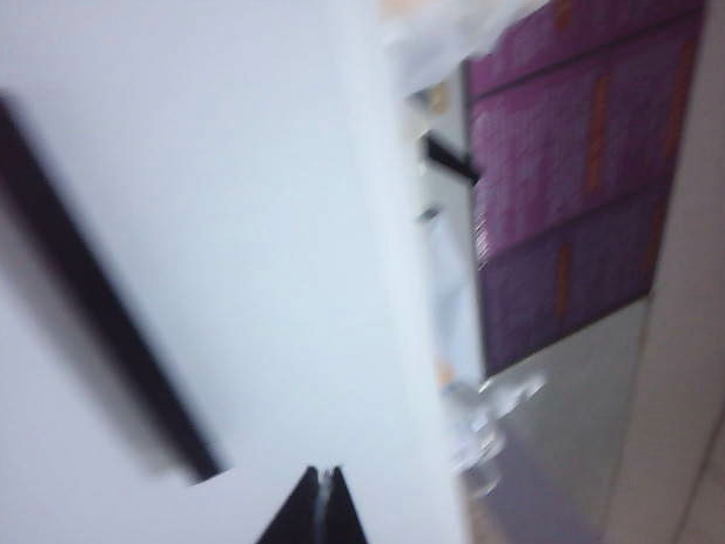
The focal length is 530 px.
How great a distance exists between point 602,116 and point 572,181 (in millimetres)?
155

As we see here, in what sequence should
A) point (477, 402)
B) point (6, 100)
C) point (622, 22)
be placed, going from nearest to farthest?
point (6, 100) < point (477, 402) < point (622, 22)

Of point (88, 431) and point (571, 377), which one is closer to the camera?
point (88, 431)

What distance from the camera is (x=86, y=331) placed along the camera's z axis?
0.617ft

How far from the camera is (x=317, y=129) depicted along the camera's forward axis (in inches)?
7.24

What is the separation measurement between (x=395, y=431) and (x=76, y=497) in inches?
5.82

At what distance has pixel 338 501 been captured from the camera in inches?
3.41

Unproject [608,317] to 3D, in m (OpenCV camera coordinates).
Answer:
(0.745, 0.139, 1.606)

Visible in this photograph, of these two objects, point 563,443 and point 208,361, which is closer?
point 208,361

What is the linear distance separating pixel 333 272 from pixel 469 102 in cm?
92.3

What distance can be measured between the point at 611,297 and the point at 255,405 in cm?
153.7

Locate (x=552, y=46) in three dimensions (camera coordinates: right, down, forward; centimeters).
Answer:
(37.3, -44.2, 104.2)

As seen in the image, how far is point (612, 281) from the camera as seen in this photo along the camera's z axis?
5.002 ft

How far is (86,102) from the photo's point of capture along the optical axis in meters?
0.154

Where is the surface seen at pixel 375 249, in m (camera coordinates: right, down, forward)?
(0.005, -0.009, 0.218)

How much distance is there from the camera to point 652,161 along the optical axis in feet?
4.343

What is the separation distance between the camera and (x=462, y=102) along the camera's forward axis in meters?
1.042

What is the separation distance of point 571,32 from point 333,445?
1042 millimetres

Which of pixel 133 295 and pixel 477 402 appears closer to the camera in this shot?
pixel 133 295

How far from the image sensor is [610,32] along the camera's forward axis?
1074 millimetres

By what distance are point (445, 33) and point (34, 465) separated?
26.0 cm

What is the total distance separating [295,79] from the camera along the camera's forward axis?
0.173 meters

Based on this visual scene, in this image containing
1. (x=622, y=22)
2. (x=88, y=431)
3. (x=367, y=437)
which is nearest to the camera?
(x=88, y=431)
